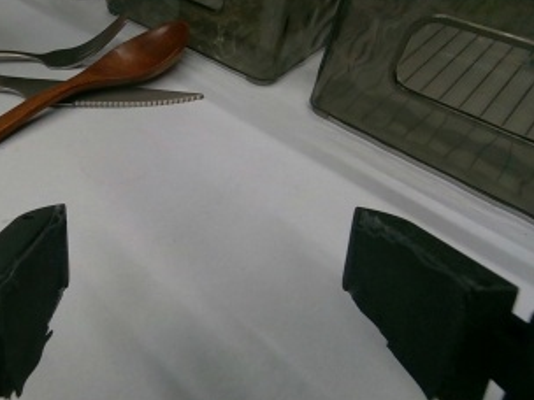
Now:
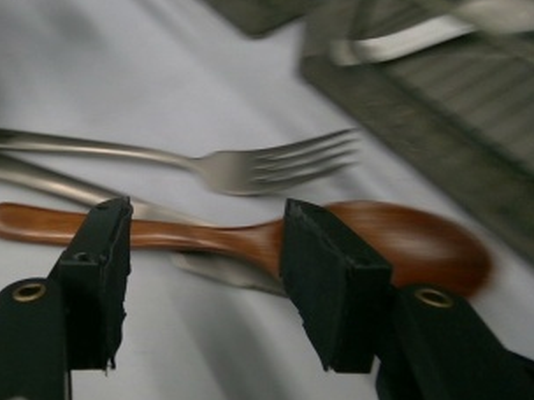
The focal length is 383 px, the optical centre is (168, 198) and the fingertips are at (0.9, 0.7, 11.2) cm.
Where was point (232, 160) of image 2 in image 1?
[65, 53]
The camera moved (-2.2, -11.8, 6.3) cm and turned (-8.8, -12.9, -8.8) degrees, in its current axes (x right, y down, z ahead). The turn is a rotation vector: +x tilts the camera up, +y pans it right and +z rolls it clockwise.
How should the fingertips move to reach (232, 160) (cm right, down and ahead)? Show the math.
Match in image 1: (65, 53)
Lens distortion: small
Corrected for the turn = (65, 53) rotated by (8.8, 12.9, 8.8) degrees = (178, -22)
Parallax in y = -22 - 160 = -182 px
Pixels from centre = -22 - 198 = -220 px
Depth = (focal length × move down - pixels from centre × move ahead) / parallax = (383 × (-11.8) - (-220) × 6.3) / (-182) = (-4519.4 - (-1386)) / (-182) = -3133.4 / (-182) = 17.2 cm
Right of the camera = (x - centre x) × depth / focal length = (232 - 168) × 17.2 / 383 = 2.9 cm
Down from the camera = (y - centre y) × depth / focal length = (160 - 198) × 17.2 / 383 = -1.7 cm
Offset = (right, down, depth) - fingertips = (2.9, -1.7, 17.2) - (0.9, 0.7, 11.2) = (2.0, -2.4, 6.0) cm
Between the fingers? no
